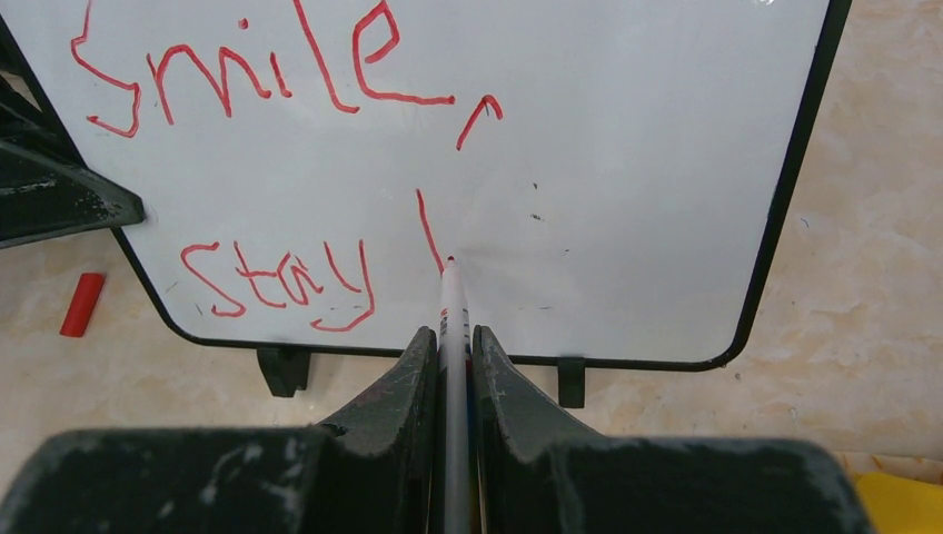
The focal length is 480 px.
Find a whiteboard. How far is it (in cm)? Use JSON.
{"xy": [577, 125], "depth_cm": 17.1}
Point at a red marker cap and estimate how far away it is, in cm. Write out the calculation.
Position in the image: (92, 278)
Opposite edges: (71, 336), (94, 272)
Size in the image = √((94 - 71)² + (336 - 272)²) = 68 px
Physical size ≈ 4.2 cm
Distance = focal length × physical size / size in the image = 480 × 4.2 / 68 = 29.6 cm
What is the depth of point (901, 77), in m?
0.295
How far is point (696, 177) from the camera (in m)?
0.174
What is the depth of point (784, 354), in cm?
25.0
